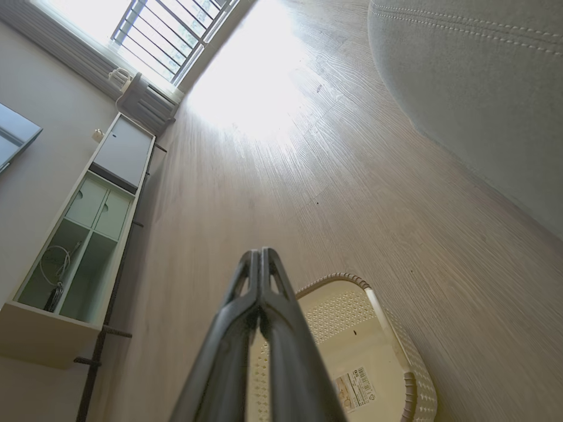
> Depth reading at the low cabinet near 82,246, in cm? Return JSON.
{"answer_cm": 136}
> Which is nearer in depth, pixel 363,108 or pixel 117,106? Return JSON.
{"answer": "pixel 363,108"}
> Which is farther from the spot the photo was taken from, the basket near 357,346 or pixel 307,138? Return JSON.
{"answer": "pixel 307,138"}
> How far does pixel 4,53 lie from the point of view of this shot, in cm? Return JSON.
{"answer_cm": 236}
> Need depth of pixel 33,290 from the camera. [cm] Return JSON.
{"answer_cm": 128}
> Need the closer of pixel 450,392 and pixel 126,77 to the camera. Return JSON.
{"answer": "pixel 450,392"}
